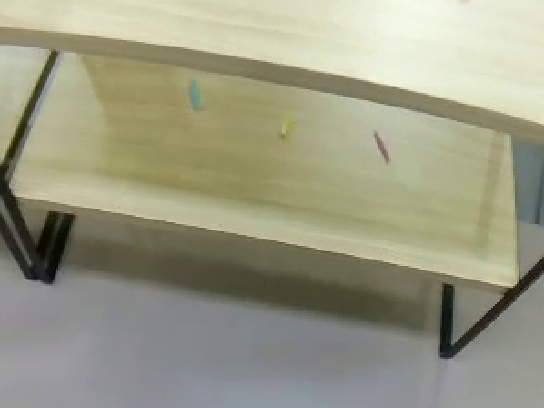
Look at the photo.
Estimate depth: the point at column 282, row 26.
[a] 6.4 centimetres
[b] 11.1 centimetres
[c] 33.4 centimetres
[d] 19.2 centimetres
[c]

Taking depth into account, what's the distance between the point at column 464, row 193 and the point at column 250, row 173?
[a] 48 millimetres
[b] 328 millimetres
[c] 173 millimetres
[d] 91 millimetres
[c]

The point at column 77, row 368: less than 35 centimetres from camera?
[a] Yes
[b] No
[b]

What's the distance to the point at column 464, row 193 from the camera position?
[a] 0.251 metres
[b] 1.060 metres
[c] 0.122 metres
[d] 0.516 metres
[d]

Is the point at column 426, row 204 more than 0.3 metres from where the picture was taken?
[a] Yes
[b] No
[a]

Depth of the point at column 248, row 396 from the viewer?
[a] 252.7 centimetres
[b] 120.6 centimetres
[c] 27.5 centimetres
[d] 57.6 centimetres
[d]

